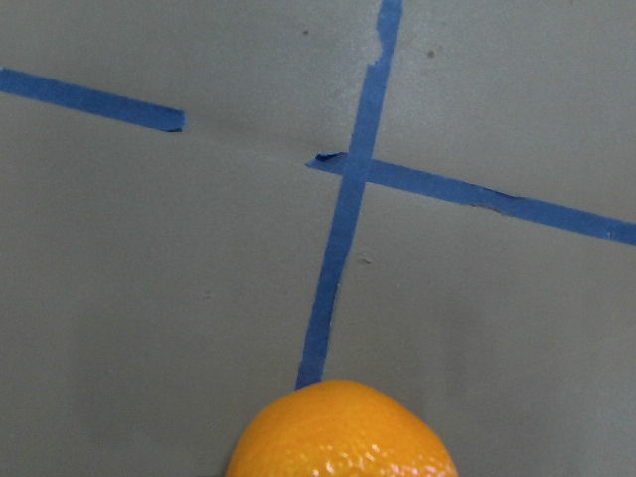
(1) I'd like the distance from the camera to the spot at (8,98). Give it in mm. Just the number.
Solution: 180
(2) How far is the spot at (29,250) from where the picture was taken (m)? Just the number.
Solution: 0.174
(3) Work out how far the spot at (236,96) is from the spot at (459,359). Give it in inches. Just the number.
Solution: 5.5
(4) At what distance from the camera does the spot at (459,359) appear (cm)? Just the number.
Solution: 18.5
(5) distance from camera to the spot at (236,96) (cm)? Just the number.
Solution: 19.0
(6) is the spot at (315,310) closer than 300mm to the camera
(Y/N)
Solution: Y.
